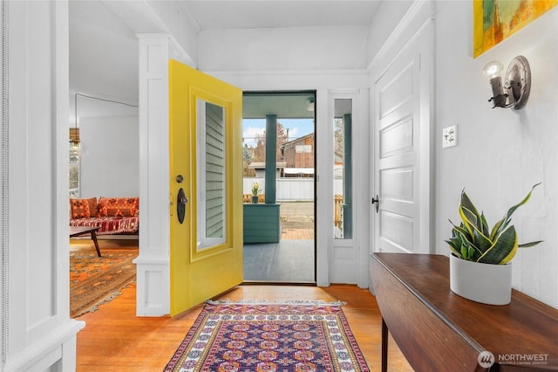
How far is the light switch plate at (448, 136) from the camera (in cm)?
147.1
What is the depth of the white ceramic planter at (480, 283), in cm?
83.4
